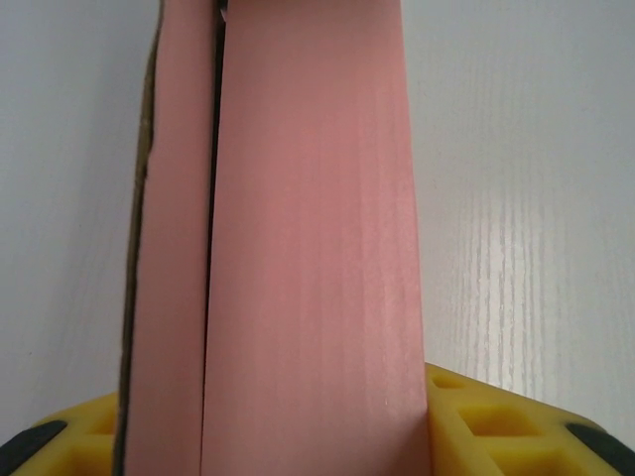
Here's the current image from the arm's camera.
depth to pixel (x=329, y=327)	7 cm.
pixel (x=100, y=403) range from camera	7 cm.
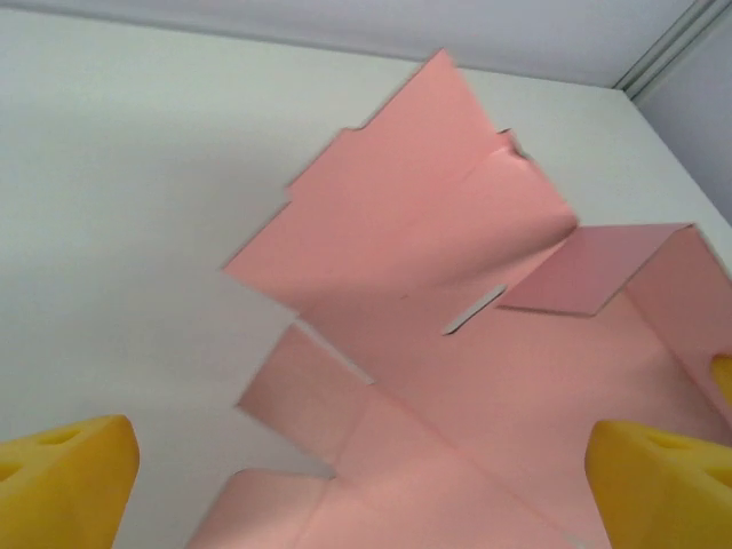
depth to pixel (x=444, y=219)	16 cm.
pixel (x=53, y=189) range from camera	27 cm.
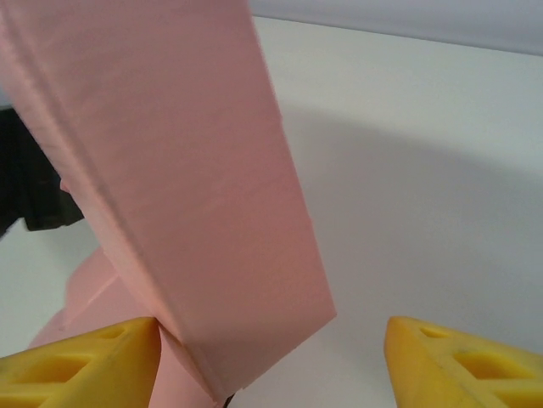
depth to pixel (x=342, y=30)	52 cm.
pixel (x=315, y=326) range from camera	10 cm.
